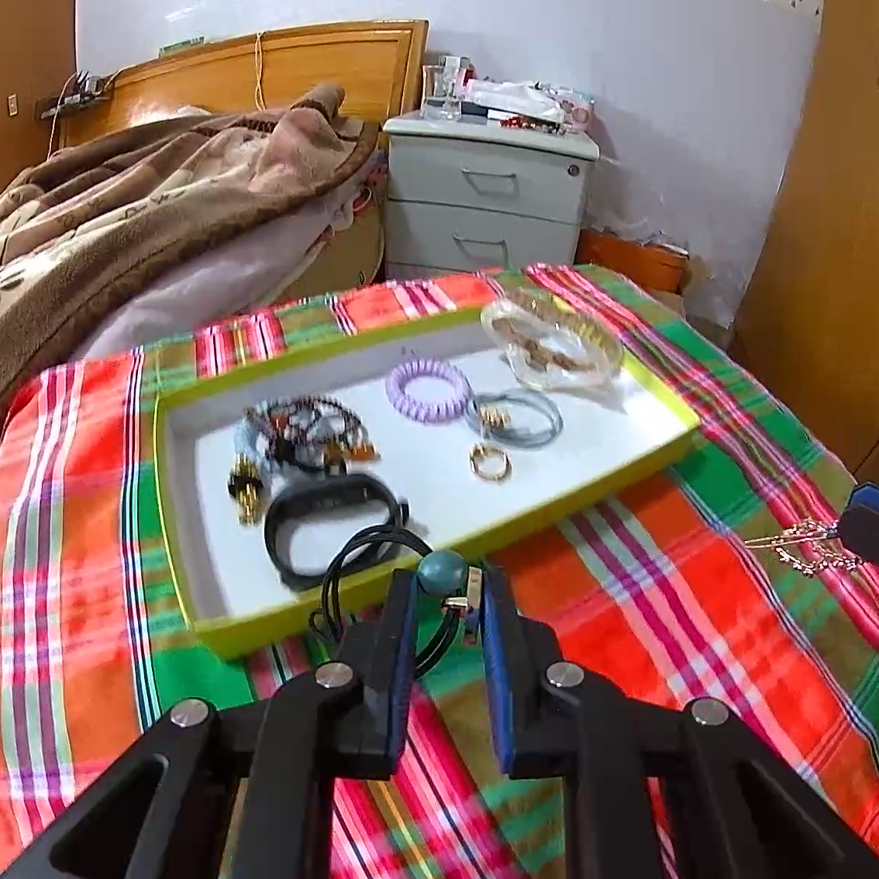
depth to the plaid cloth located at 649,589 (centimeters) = 20.8
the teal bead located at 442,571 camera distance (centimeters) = 11.9
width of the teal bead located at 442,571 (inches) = 0.5
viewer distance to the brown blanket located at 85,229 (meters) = 0.608
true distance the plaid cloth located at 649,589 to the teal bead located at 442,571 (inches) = 5.4
